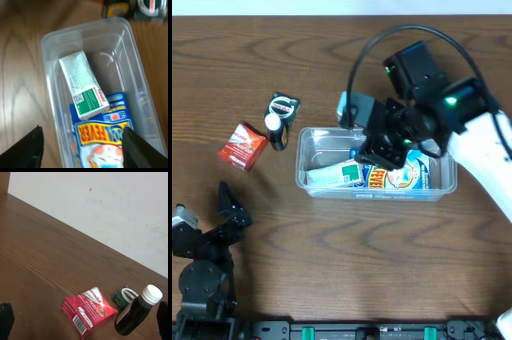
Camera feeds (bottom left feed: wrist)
| TCP correction for the bottle at (x=136, y=314) | Right by 99 mm and down by 141 mm |
| the red box at (x=90, y=309) lateral offset | Right by 16 mm |
| depth to the green packet at (x=125, y=295) | 362 mm |
| TCP lateral offset to the green packet at (x=125, y=295) | Right by 104 mm |
